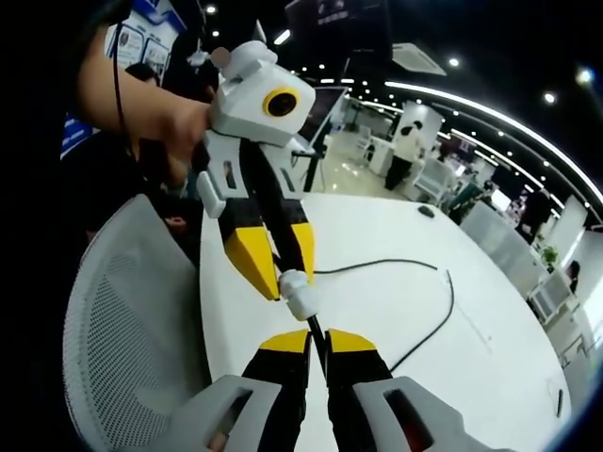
Prompt: What's the range from the camera to the spot at (343, 348)?
Response: 8.3 cm

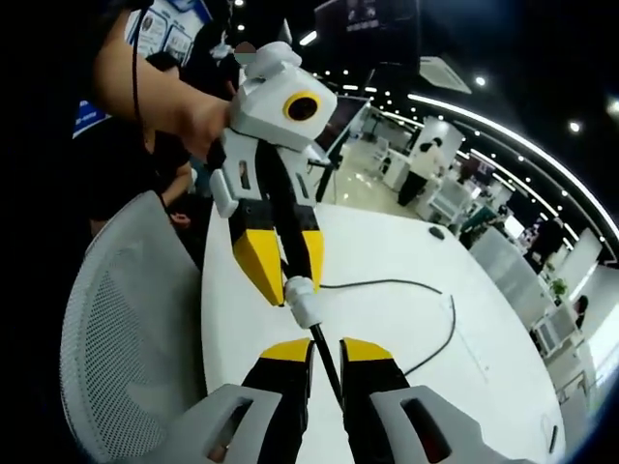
Prompt: What's the range from the camera to the spot at (278, 75)?
Response: 10.3 cm

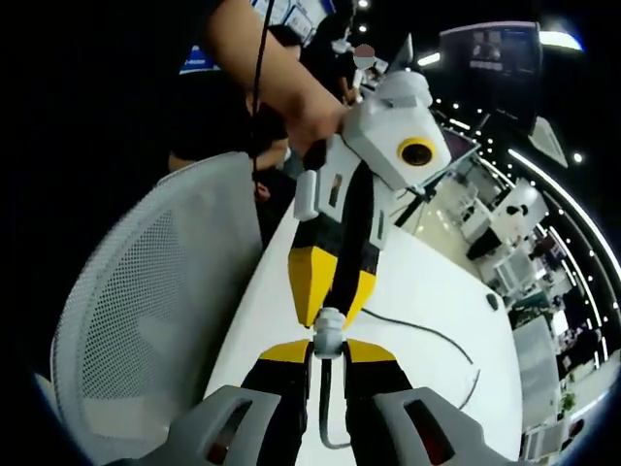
Prompt: What's the range from the camera to the spot at (482, 247)?
Response: 265.6 cm

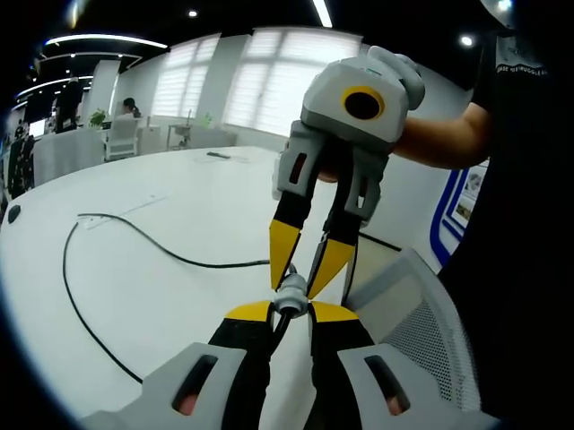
Prompt: What's the range from the camera to the spot at (167, 263)?
Response: 30.6 cm

